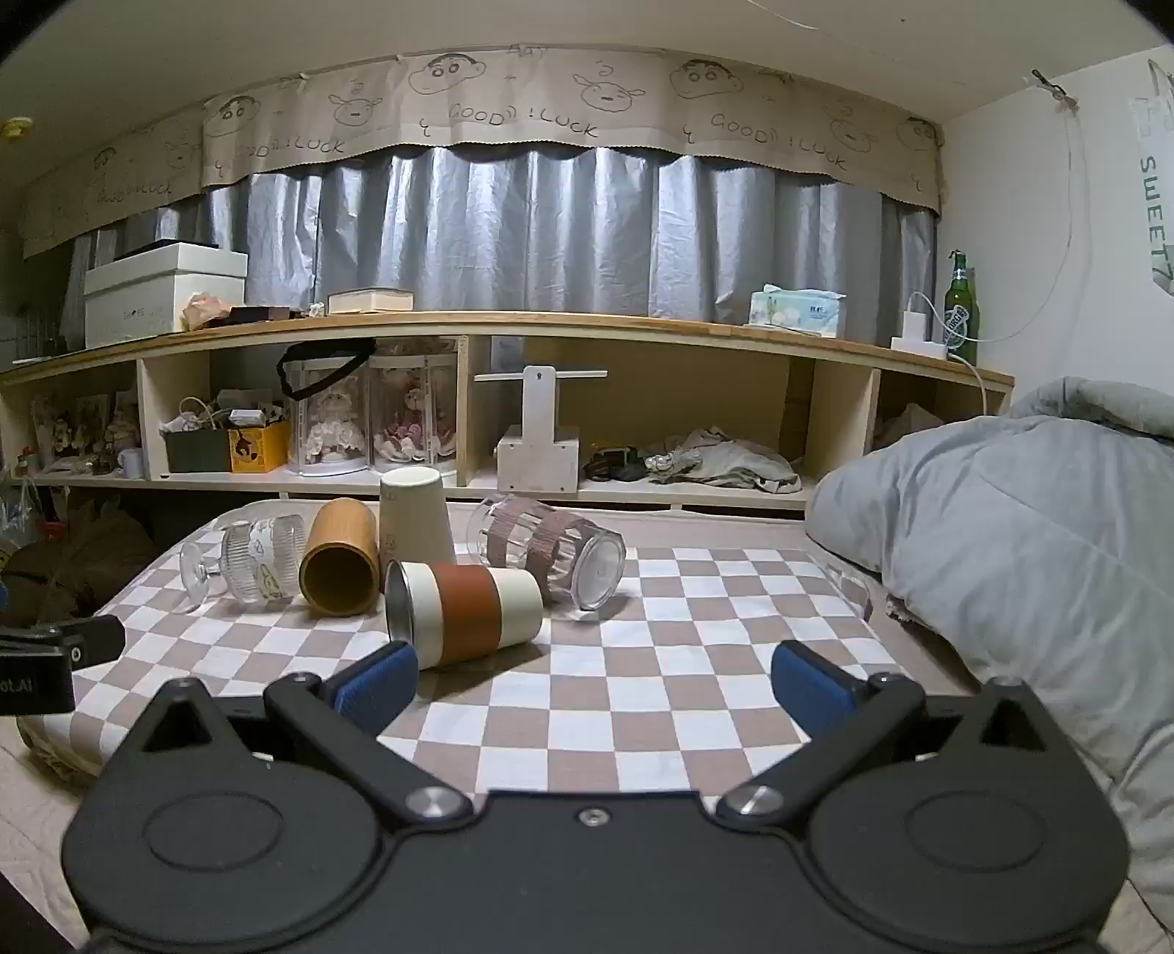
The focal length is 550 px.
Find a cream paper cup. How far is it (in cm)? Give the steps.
Location: (467, 610)
Opposite edges: (461, 660), (465, 564)
Apparent span = √((465 − 461)² + (660 − 564)²) = 96 px
Actual span ≈ 6.4 cm
Depth = focal length × actual span / apparent span = 550 × 6.4 / 96 = 36.7 cm
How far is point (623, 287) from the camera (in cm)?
102.4
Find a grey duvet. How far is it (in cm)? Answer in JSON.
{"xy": [1025, 531], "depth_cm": 42.5}
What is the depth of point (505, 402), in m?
0.98
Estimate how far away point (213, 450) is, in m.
0.84
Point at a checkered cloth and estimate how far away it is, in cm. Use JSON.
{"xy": [642, 693], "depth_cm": 34.4}
